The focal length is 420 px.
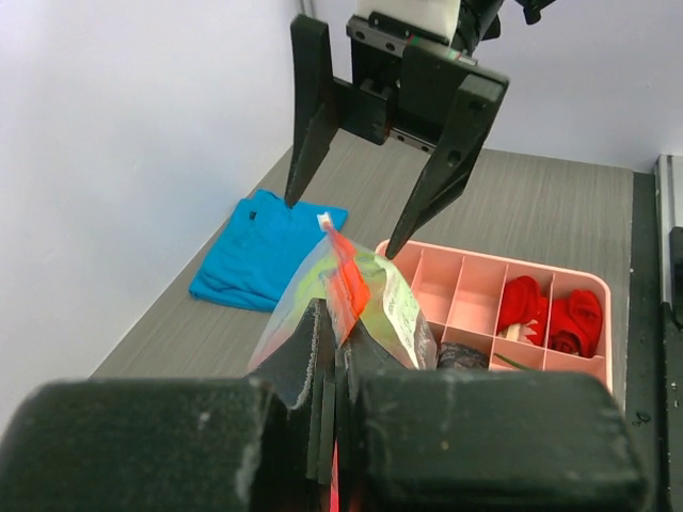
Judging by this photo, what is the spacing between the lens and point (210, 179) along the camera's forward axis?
76.8cm

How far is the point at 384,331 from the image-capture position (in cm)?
22.6

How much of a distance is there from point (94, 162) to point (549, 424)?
650 millimetres

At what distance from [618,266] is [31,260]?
82.6 centimetres

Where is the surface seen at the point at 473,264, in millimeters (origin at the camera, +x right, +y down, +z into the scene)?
(185, 8, 593)

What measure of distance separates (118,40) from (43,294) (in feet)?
1.15

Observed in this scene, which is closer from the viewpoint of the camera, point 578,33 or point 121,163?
point 121,163

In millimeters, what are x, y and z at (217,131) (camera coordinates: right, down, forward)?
(-226, -229, 755)

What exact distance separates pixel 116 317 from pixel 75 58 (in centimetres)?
36.7

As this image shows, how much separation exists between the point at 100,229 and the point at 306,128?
0.45m

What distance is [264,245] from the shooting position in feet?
2.43

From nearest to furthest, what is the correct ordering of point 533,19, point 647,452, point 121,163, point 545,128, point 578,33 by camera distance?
point 533,19 < point 647,452 < point 121,163 < point 578,33 < point 545,128

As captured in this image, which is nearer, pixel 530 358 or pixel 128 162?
pixel 530 358

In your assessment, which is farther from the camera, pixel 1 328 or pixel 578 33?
pixel 578 33

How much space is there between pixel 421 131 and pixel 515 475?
292 millimetres

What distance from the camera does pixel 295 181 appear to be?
0.961 feet

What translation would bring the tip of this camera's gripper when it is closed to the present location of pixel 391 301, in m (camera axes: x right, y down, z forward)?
(0.030, 0.006, 0.083)

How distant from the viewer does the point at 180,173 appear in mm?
699

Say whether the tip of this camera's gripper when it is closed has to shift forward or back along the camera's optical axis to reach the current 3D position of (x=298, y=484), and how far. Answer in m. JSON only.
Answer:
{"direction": "back", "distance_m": 0.093}

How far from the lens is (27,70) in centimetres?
46.8

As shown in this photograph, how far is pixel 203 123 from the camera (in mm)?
719

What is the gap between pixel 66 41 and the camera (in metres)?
0.50

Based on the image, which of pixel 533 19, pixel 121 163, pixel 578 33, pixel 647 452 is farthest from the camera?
pixel 578 33

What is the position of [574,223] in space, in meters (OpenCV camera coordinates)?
(0.399, -0.060, 0.715)

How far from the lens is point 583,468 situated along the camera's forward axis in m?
0.03

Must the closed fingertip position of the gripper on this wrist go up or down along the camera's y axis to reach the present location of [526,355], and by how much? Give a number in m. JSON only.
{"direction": "down", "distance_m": 0.100}

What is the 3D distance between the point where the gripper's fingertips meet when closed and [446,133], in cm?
14.1
